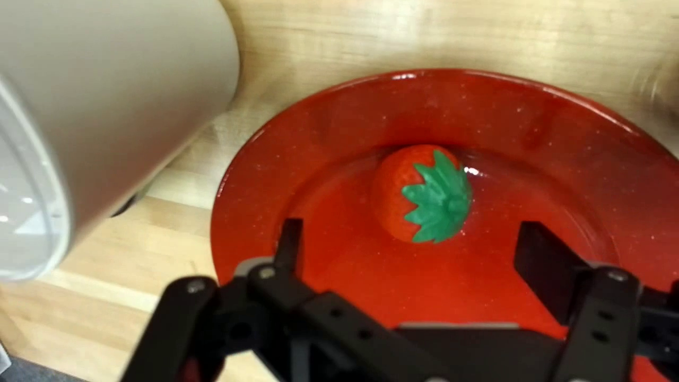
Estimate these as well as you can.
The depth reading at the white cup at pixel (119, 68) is 4.4in.
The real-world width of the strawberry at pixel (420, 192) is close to 1.6in.
